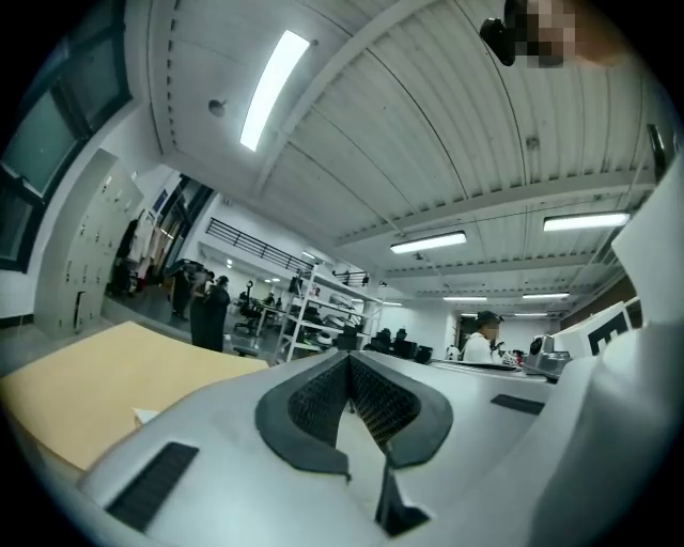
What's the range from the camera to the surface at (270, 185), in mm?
2250 millimetres.
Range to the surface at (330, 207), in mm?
2510 millimetres.
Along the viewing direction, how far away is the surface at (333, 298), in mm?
3078 millimetres.
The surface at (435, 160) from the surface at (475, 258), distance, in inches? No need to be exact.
88 inches.
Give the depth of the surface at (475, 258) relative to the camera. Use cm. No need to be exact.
265 centimetres.
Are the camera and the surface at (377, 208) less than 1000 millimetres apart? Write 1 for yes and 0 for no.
0
